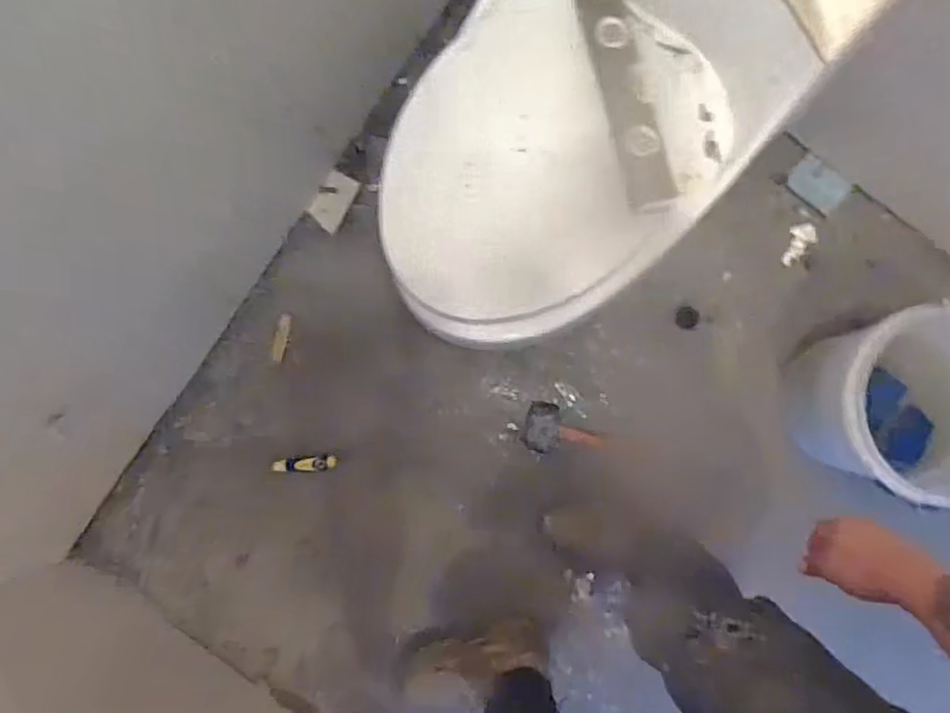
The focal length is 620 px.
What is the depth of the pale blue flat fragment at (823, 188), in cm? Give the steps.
Opposite edges: (793, 166), (841, 203)
True size ~ 12.0 cm
Apparent size = sqrt((841 - 793)**2 + (203 - 166)**2) = 61 px
Depth = focal length * true size / apparent size = 620 * 12.0 / 61 = 122.0 cm
